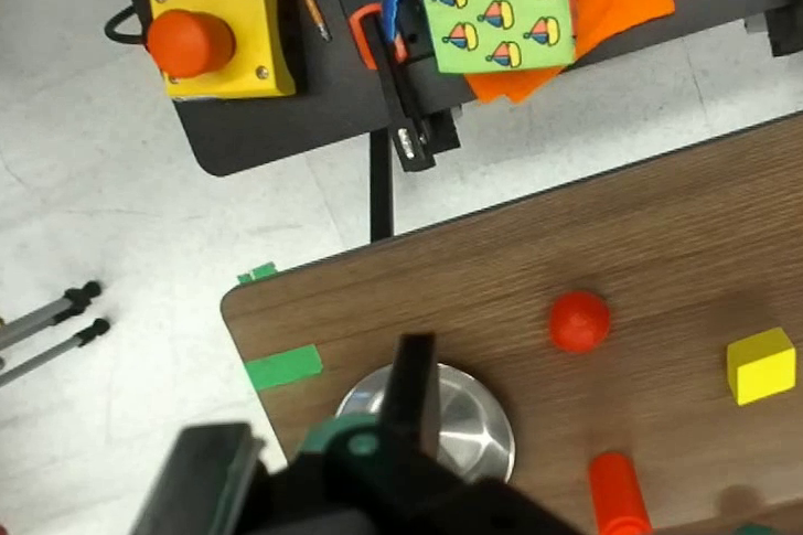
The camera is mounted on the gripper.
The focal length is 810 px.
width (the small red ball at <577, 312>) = 0.041 m.
